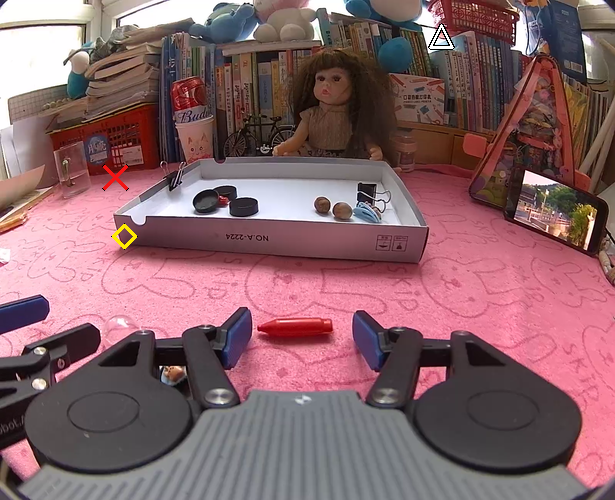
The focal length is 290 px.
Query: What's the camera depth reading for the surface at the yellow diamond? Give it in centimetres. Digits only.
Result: 25.6
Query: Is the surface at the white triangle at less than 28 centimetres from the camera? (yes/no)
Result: no
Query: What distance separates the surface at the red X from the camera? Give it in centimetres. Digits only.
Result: 52.4
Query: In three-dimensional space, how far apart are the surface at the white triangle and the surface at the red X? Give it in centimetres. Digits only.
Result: 81.8
